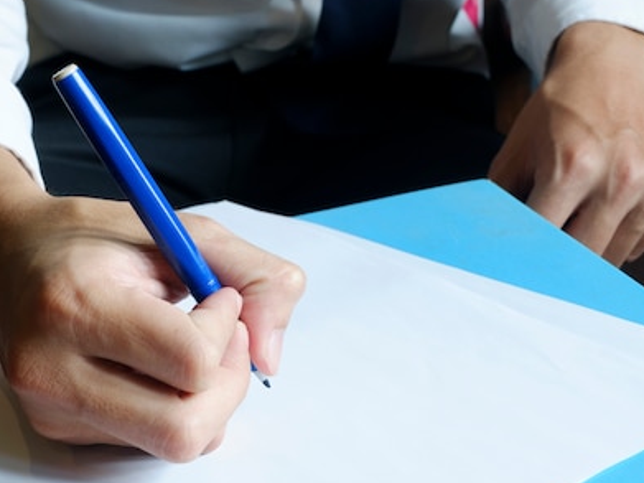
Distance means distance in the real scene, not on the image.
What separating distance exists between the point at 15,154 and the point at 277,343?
0.20 metres

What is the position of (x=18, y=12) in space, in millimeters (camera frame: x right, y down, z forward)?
(-186, -141, 702)

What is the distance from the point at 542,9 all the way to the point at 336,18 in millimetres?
153

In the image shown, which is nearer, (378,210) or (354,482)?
(354,482)

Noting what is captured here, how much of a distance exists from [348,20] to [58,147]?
0.79 ft

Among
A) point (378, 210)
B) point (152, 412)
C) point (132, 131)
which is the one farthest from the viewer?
point (132, 131)

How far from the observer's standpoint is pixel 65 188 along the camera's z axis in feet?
2.63

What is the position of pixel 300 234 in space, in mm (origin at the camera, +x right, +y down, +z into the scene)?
(-11, -3, 609)

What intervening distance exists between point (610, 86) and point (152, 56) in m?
0.36

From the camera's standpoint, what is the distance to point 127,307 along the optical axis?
417 mm

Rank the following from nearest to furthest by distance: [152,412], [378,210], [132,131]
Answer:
[152,412]
[378,210]
[132,131]

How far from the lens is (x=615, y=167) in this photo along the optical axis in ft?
2.33

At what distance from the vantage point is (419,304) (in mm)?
543

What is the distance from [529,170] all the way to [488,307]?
0.75ft

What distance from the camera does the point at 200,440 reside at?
41 centimetres

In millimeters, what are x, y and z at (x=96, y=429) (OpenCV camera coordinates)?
(-84, 70, 427)

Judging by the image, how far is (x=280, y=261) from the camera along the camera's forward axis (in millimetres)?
474

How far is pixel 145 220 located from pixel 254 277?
0.17 ft

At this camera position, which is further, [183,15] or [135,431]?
[183,15]

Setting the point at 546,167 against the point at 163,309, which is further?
the point at 546,167

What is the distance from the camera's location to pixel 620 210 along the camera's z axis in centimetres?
71

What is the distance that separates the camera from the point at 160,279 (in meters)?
0.46

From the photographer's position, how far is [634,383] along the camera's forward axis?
1.61ft
